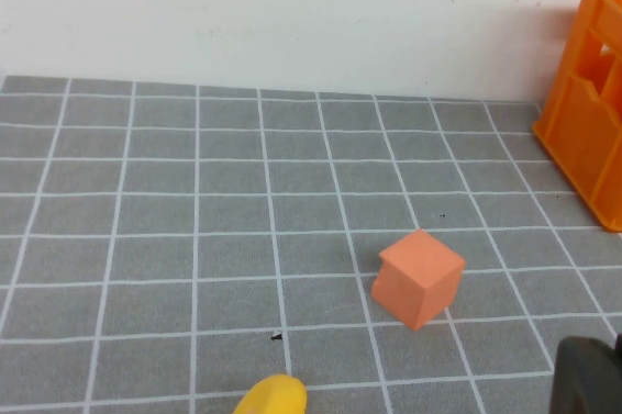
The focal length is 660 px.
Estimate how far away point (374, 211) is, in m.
0.49
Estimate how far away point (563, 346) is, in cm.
11.0
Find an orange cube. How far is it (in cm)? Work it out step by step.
Position in the image: (418, 277)
Endpoints: (389, 311), (443, 244)
Span in pixels = sqrt((443 - 389)^2 + (311 - 244)^2) = 86 px
True span ≈ 5.3 cm
Distance = focal length * true span / span in pixels = 660 * 5.3 / 86 = 40.7 cm
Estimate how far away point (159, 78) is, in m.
0.59
